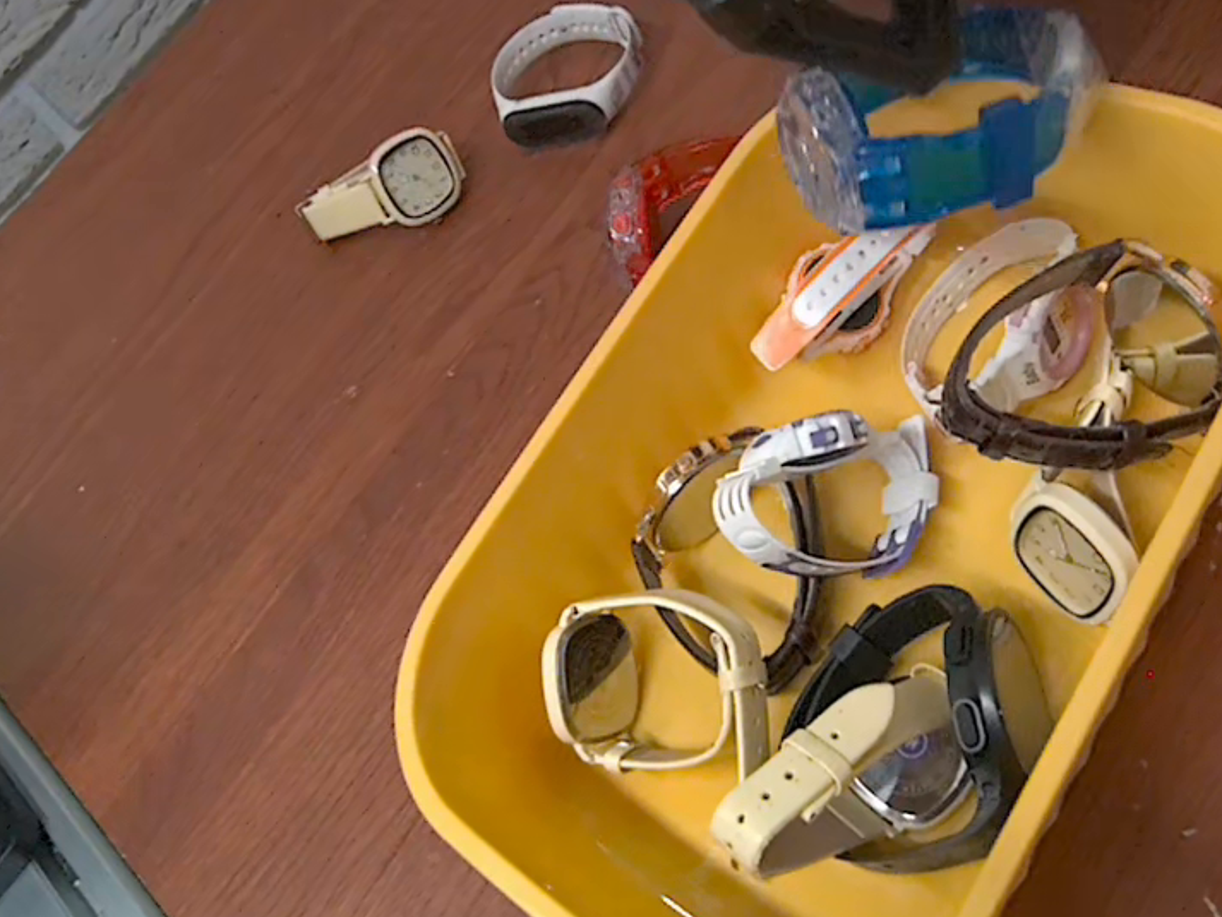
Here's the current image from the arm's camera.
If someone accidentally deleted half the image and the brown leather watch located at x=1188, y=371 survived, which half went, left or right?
left

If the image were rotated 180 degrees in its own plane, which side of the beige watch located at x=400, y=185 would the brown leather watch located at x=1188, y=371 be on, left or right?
left

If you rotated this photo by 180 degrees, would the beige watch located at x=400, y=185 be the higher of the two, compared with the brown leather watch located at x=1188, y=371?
no

